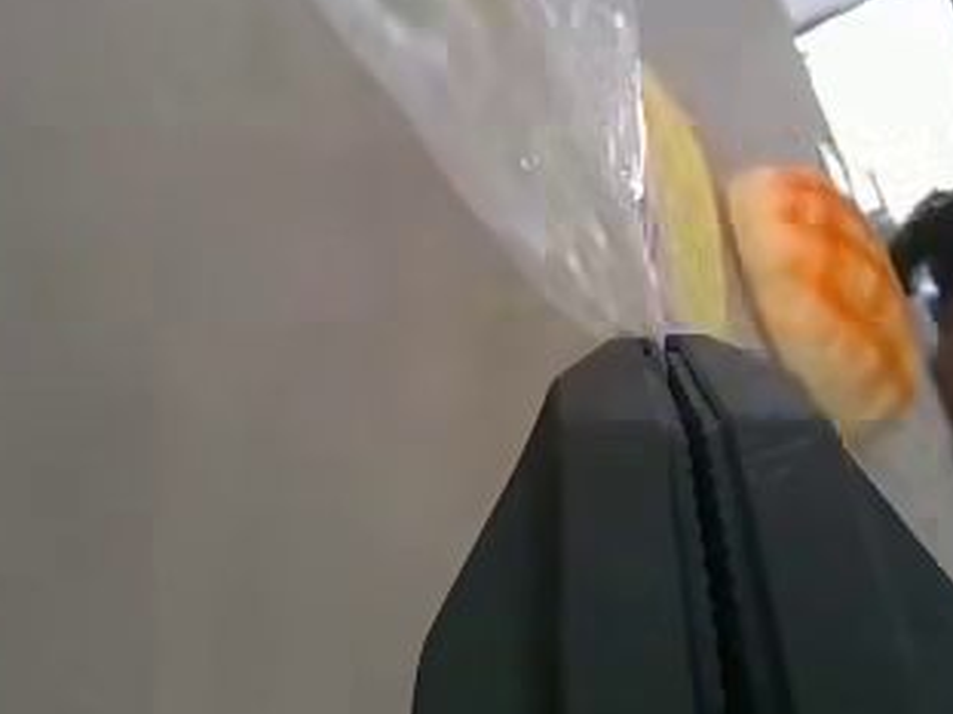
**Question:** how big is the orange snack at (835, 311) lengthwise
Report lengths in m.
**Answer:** 0.081 m

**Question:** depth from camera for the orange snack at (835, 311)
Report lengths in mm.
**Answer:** 347 mm

